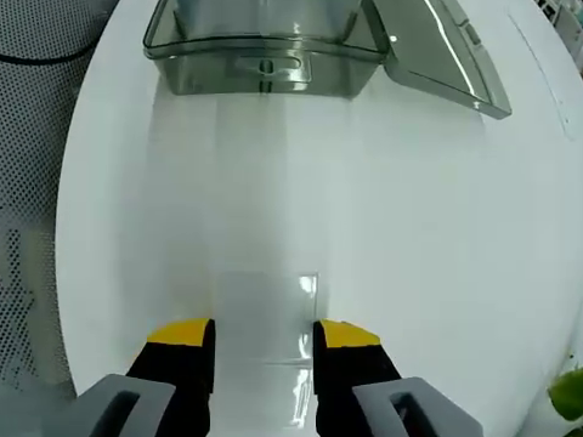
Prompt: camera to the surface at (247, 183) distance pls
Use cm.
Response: 12.7 cm.

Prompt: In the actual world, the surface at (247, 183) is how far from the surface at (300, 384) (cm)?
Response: It comes to 11.2 cm.

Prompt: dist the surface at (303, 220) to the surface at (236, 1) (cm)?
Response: Approximately 16.9 cm.

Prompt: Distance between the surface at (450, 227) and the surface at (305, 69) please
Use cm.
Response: I'd say 12.4 cm.

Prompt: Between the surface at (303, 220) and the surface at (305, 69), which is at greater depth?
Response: The surface at (303, 220) is farther.

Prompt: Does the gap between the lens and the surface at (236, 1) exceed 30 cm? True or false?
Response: false

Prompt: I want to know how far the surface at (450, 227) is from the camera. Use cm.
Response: About 14.0 cm.

